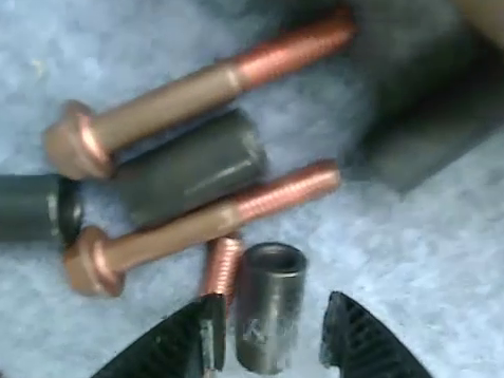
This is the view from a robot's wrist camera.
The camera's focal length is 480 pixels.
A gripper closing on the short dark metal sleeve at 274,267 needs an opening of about 0.7 in.
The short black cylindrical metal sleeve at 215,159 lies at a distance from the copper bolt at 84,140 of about 1.2 in.
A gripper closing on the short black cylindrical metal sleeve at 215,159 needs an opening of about 0.7 in.
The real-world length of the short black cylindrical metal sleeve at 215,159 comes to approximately 1.4 in.
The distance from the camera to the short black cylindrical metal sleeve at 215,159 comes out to 4.3 in.
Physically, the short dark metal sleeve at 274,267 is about 1.4 in in length.
